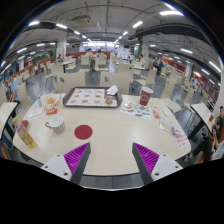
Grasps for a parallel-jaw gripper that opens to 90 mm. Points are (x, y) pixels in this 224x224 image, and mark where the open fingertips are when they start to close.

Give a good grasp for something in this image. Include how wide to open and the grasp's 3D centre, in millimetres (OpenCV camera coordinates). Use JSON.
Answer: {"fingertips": [[50, 128], [65, 121]], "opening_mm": 90, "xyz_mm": [-271, 66, 368]}

